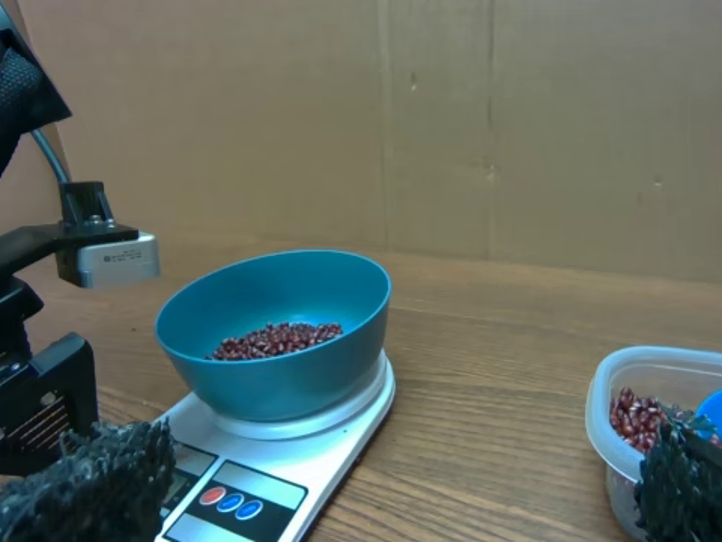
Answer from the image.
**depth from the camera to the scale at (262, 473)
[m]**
The camera sees the scale at (262, 473) at a depth of 0.309 m.

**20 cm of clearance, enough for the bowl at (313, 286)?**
yep

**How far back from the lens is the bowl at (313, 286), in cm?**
In this image, the depth of the bowl at (313, 286) is roughly 43.4 cm.

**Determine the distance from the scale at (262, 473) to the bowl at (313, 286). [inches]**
The bowl at (313, 286) lies at a distance from the scale at (262, 473) of about 6.7 in.

